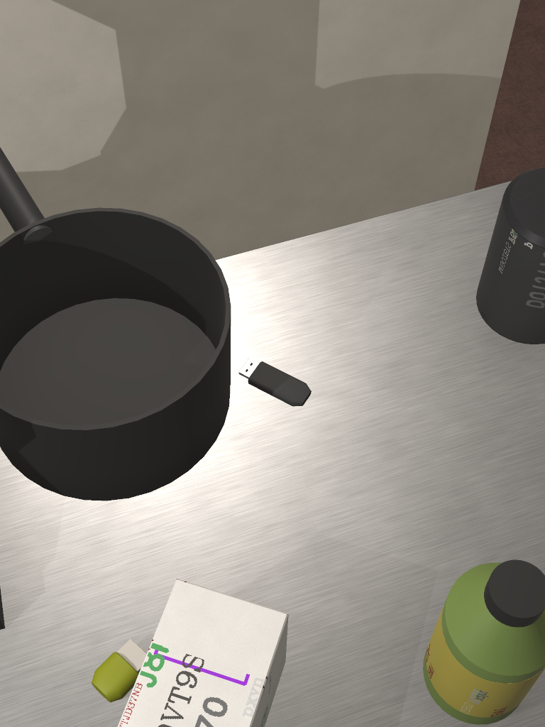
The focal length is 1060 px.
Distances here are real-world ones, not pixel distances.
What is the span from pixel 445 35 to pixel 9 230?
0.531m

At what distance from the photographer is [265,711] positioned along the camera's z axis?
0.581 m

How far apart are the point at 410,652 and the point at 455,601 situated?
0.097 meters

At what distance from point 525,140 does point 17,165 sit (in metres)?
1.320

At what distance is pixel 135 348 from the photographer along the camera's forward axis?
746 millimetres

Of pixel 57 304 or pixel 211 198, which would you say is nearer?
pixel 57 304

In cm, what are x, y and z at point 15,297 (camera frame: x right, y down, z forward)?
(-17.5, -4.5, 72.0)

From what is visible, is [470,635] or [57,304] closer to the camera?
[470,635]

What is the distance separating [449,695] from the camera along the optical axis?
589 millimetres

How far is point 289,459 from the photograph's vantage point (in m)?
0.703

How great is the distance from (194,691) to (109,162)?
0.739 meters

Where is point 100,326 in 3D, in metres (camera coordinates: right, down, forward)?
(-0.123, -0.027, 0.757)

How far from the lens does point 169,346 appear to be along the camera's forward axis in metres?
0.748

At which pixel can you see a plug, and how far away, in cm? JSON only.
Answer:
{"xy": [275, 383], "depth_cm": 72.8}

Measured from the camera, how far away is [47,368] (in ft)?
2.415

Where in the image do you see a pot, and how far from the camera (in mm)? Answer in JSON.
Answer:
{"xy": [108, 348], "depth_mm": 746}

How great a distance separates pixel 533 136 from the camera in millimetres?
2152

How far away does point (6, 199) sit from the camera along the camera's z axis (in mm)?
698
